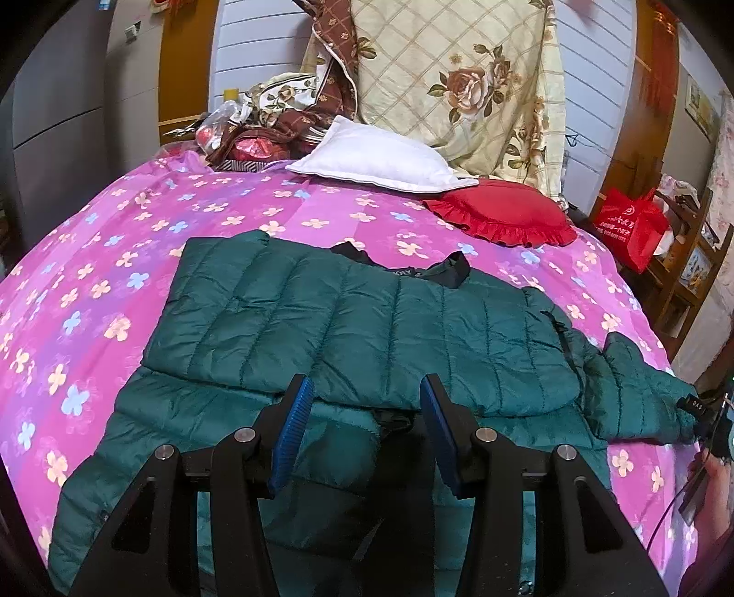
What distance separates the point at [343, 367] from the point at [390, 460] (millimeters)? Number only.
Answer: 73
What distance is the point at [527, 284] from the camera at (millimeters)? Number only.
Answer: 410
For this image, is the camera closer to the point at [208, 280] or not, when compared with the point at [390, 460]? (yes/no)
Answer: no
